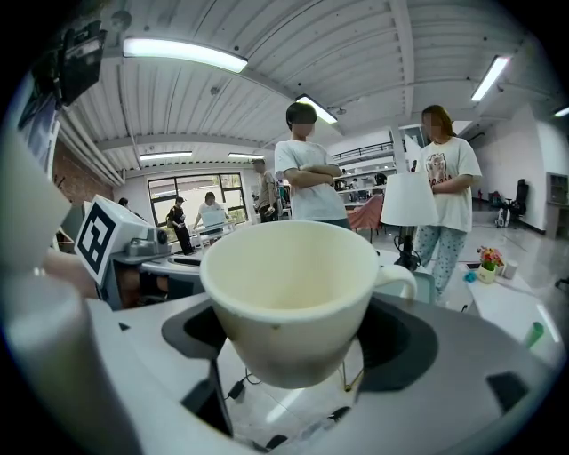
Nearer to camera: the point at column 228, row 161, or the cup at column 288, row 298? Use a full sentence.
Comparing the point at column 228, row 161 with the cup at column 288, row 298, the nearer to the camera is the cup at column 288, row 298.
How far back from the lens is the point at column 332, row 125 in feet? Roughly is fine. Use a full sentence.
From the lens, the point at column 332, row 125 is about 9 ft away.
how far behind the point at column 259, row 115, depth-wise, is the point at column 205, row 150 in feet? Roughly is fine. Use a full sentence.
Subtracting the depth of the point at column 259, row 115 from that of the point at column 205, row 150 gives 3 ft.
